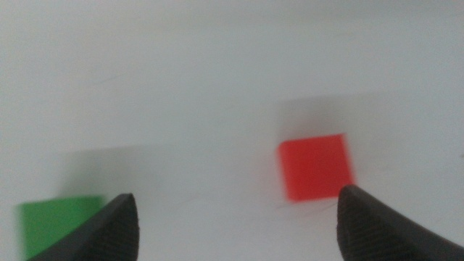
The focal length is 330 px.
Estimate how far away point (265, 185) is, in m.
0.299
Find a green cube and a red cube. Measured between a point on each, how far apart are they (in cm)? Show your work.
Green cube: pixel (59, 220), depth ≈ 25.1 cm
Red cube: pixel (315, 167), depth ≈ 24.9 cm
Offset across the image ≈ 20.0 cm
Depth offset = 25.1 − 24.9 = 0.2 cm
Straight-line distance = √(offset across the image² + depth offset²) = √(20.0² + 0.2²) = 20.0 cm
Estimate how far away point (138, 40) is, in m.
0.332
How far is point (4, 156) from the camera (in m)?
0.312
